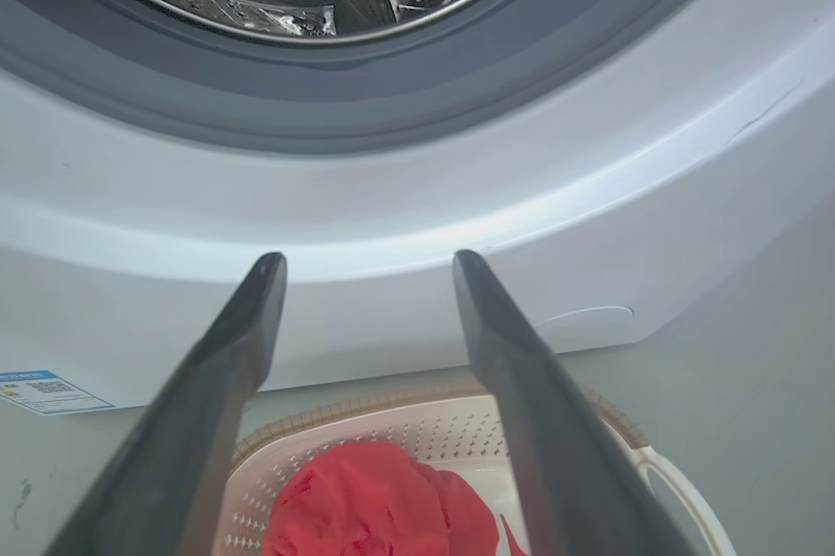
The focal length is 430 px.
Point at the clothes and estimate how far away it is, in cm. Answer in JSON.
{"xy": [381, 501], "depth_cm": 28.0}
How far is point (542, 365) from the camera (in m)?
0.07
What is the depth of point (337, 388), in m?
0.43
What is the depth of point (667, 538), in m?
0.05
